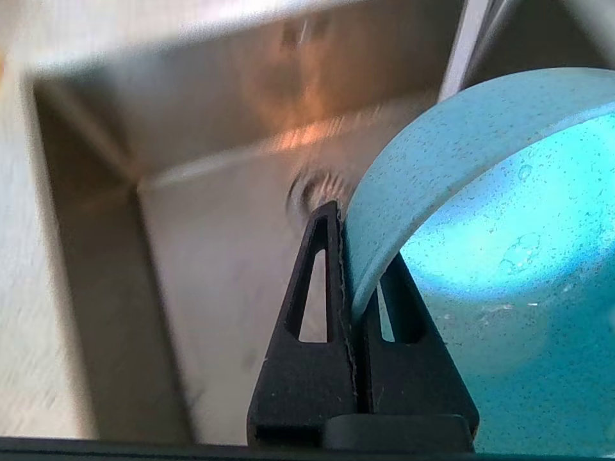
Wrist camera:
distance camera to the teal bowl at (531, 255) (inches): 6.7
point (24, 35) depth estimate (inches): 14.7
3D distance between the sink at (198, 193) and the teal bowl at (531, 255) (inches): 18.6
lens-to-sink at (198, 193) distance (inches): 22.5
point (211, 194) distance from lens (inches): 22.5
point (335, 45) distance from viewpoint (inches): 18.2
